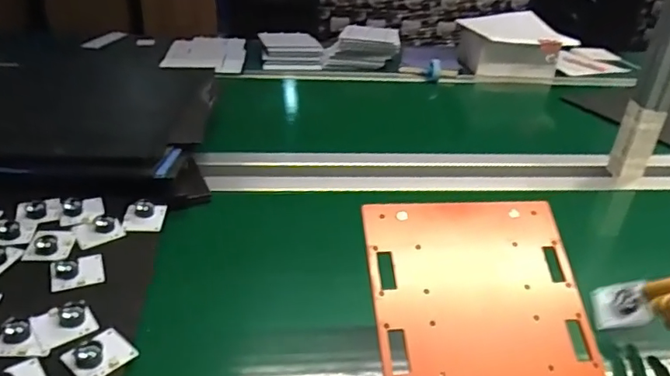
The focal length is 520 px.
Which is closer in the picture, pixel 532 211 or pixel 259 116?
pixel 532 211

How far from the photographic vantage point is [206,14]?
243.3 centimetres

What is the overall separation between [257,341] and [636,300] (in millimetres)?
474

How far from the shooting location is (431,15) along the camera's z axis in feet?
7.645

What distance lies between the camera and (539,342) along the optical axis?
0.377 metres

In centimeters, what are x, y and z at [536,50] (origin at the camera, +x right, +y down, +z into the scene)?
(45.6, -31.2, 117.4)

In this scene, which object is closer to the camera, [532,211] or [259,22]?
[532,211]

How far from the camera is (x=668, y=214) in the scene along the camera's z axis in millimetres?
955

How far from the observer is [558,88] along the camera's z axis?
1.269 metres

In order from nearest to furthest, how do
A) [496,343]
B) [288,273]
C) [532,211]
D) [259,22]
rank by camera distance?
[496,343], [532,211], [288,273], [259,22]

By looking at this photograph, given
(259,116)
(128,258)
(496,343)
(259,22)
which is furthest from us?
(259,22)

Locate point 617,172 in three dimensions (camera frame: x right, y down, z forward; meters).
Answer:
(0.462, -0.026, 0.849)

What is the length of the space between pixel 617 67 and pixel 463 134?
464mm

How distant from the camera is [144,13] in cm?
231.2

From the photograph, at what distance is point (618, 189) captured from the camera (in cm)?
84.8

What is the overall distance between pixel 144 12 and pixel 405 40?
1.183 meters

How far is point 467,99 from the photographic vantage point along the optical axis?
1.285m

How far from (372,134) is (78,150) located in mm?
768

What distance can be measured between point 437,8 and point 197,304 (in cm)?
198.8

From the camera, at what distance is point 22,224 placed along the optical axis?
578mm

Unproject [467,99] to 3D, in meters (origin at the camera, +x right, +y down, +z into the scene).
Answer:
(0.328, -0.220, 1.284)

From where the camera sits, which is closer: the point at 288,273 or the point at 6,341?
the point at 6,341

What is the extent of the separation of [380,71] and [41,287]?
909 millimetres
